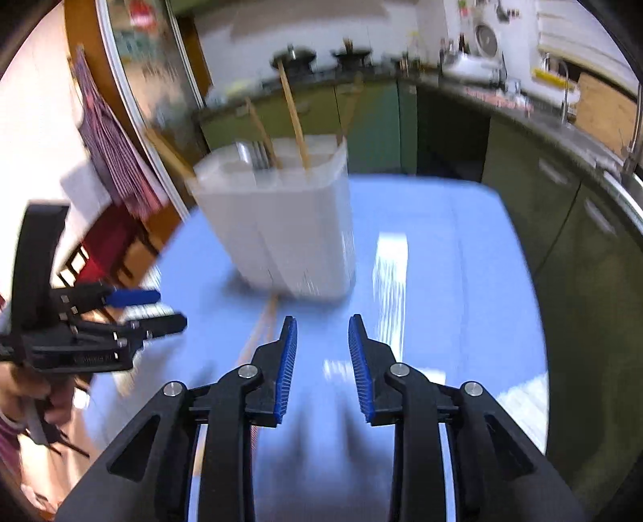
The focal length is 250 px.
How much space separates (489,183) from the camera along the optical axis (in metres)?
0.703

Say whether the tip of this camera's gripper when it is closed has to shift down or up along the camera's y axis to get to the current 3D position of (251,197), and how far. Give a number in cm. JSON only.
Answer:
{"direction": "up", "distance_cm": 9.0}

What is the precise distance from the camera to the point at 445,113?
82.5 centimetres

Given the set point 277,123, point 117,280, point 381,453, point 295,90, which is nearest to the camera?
point 381,453

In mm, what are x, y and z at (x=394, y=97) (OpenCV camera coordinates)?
(475, -1053, 1247)

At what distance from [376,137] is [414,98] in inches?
17.67

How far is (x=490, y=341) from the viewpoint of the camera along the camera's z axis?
203 millimetres

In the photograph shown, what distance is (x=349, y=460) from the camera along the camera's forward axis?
0.162 m

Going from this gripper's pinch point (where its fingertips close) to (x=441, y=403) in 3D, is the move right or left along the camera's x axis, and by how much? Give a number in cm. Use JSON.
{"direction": "right", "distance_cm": 4.0}

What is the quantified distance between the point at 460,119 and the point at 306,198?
3.142 feet

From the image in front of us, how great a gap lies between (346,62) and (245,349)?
175.1cm

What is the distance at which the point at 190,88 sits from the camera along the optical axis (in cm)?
118.3

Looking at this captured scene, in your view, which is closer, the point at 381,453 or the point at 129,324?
the point at 129,324

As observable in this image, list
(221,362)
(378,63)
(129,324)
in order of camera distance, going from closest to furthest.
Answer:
(129,324), (221,362), (378,63)

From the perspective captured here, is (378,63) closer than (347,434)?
No

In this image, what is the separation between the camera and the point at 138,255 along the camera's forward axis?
5.571 ft

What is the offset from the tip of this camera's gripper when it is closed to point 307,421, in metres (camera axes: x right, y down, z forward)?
(-0.012, 0.106, 0.064)

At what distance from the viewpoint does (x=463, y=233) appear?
30.7cm

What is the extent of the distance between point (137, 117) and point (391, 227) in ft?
3.640

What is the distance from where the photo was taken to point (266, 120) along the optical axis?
1.317 meters

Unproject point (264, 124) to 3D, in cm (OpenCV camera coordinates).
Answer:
(-34.1, -87.4, 133.3)

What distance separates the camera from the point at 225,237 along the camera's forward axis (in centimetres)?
24.5

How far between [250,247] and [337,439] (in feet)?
0.669

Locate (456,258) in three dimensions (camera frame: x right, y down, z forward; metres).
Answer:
(0.174, -0.008, 0.281)

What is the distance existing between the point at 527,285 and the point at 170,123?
1521mm

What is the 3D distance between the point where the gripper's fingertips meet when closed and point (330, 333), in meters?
0.127
